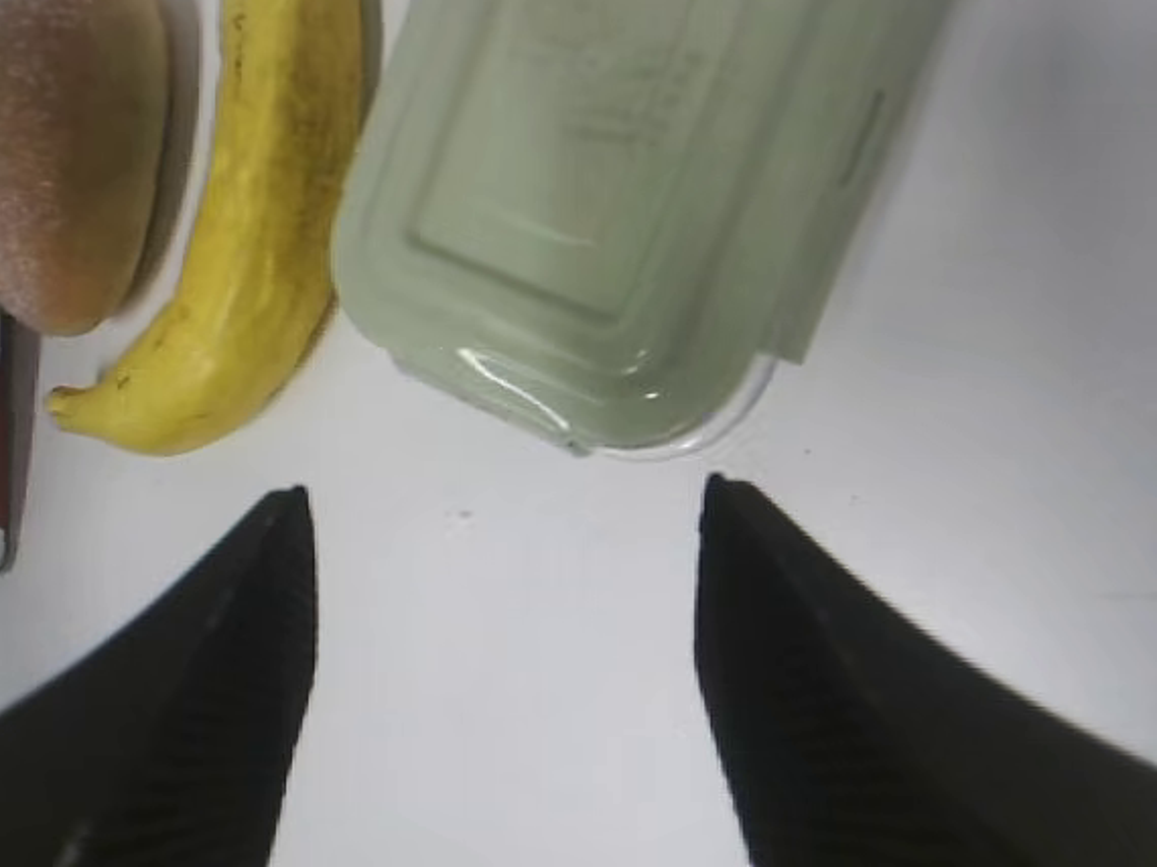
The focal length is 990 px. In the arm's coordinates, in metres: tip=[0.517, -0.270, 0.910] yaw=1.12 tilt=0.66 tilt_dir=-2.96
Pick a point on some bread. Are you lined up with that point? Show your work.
Bread: at (43, 137)
Where the gripper would land, going straight down: (716, 488)
Offset right in the image ~ -0.172 m
Offset up in the image ~ 0.096 m
Image right, in the arm's axes = (cos(yaw), sin(yaw)) = (cos(1.12), sin(1.12)) = (0.436, 0.900)
Image up, in the arm's axes = (-sin(yaw), cos(yaw)) = (-0.900, 0.436)
Move = offset right * image right + offset up * image up = -0.172 * (0.436, 0.900) + 0.096 * (-0.900, 0.436) = (-0.161, -0.113) m
Goal = tip + move = (0.517, -0.270) + (-0.161, -0.113) = (0.356, -0.383) m
Distance to move = sqrt((-0.161)**2 + (-0.113)**2) = 0.197 m
Lined up (within 0.02 m)? 0.197 >= 0.02, so no
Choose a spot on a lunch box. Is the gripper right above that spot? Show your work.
Lunch box: at (650, 159)
Where the gripper would land, going straight down: (716, 488)
Offset right in the image ~ 0.002 m
Offset up in the image ~ 0.065 m
Image right, in the arm's axes = (cos(yaw), sin(yaw)) = (cos(1.12), sin(1.12)) = (0.436, 0.900)
Image up, in the arm's axes = (-sin(yaw), cos(yaw)) = (-0.900, 0.436)
Move = offset right * image right + offset up * image up = 0.002 * (0.436, 0.900) + 0.065 * (-0.900, 0.436) = (-0.058, 0.030) m
Goal = tip + move = (0.517, -0.270) + (-0.058, 0.030) = (0.459, -0.240) m
Distance to move = sqrt((-0.058)**2 + 0.030**2) = 0.065 m
Lined up (within 0.02 m)? 0.065 >= 0.02, so no
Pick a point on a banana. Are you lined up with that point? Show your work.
Banana: at (266, 197)
Where the gripper would land, going straight down: (716, 488)
Offset right in the image ~ -0.109 m
Offset up in the image ~ 0.075 m
Image right, in the arm's axes = (cos(yaw), sin(yaw)) = (cos(1.12), sin(1.12)) = (0.436, 0.900)
Image up, in the arm's axes = (-sin(yaw), cos(yaw)) = (-0.900, 0.436)
Move = offset right * image right + offset up * image up = -0.109 * (0.436, 0.900) + 0.075 * (-0.900, 0.436) = (-0.115, -0.065) m
Goal = tip + move = (0.517, -0.270) + (-0.115, -0.065) = (0.402, -0.335) m
Distance to move = sqrt((-0.115)**2 + (-0.065)**2) = 0.132 m
Lined up (within 0.02 m)? 0.132 >= 0.02, so no
